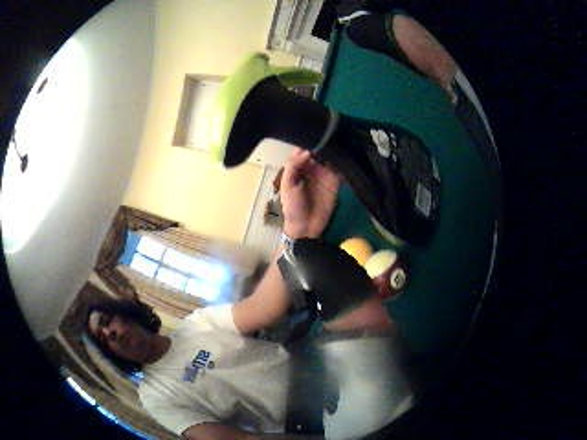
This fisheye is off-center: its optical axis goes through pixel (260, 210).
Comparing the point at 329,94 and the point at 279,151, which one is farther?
the point at 279,151

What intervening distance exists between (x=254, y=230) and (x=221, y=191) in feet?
3.03

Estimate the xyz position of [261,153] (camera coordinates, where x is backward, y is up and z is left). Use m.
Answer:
(-2.427, 1.032, -0.024)

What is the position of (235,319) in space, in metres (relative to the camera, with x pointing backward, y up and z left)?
(-0.355, -0.329, 0.073)

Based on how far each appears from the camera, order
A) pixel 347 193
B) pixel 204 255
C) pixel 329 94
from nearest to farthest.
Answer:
1. pixel 347 193
2. pixel 329 94
3. pixel 204 255

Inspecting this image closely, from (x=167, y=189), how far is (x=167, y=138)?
107.1 cm

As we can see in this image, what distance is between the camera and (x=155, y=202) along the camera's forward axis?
2.52 meters

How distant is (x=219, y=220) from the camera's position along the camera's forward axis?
2572 mm

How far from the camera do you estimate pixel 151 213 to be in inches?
93.77

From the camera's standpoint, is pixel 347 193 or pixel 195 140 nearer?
pixel 347 193

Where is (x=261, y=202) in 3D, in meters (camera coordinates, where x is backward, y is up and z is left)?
(-2.469, 0.143, -0.024)

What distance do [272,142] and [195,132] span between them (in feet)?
5.05

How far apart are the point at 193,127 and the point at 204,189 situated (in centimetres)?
130.8

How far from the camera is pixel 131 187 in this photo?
247.0cm

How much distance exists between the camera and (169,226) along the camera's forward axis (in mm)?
2345

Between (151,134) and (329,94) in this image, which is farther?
(151,134)

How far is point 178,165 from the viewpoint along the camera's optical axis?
247.7 centimetres

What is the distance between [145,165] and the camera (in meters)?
2.44

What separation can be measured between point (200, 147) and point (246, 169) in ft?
3.45

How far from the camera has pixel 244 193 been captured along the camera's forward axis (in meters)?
2.54

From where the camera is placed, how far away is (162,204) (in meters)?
2.52

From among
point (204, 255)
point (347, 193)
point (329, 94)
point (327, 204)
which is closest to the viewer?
point (327, 204)

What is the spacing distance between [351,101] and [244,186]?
7.552ft
